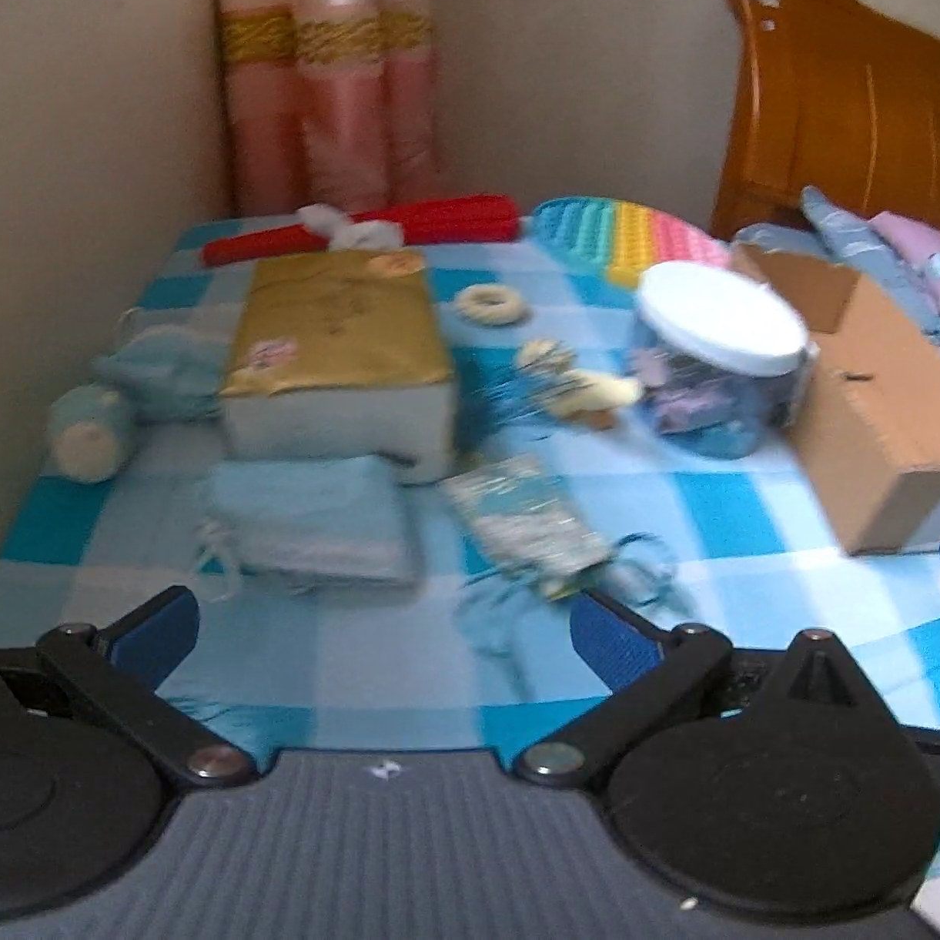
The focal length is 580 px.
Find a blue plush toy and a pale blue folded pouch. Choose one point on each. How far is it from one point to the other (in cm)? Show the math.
Blue plush toy: at (145, 378), depth ≈ 27.7 cm
Pale blue folded pouch: at (306, 524), depth ≈ 21.4 cm
Difference in the image plane ≈ 11.5 cm
Depth difference = 27.7 - 21.4 = 6.3 cm
Straight-line distance = √(difference in the image plane² + depth difference²) = √(11.5² + 6.3²) = 13.1 cm
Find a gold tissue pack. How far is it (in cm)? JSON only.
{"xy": [337, 332], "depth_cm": 24.7}
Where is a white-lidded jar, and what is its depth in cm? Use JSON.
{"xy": [718, 355], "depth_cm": 23.8}
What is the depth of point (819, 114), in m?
0.771
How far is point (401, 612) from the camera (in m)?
0.216
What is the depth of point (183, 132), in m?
0.463
